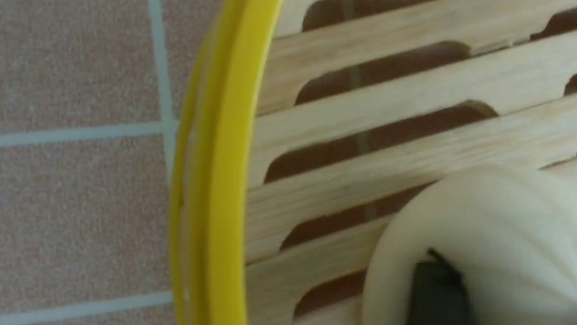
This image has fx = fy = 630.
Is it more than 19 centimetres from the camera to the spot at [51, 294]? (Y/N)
N
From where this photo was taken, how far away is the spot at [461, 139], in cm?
12.9 centimetres
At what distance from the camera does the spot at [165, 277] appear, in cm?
15.2 centimetres
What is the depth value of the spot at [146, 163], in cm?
15.2 centimetres
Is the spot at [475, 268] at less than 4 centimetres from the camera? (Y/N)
N
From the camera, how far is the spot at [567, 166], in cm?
13.5 centimetres
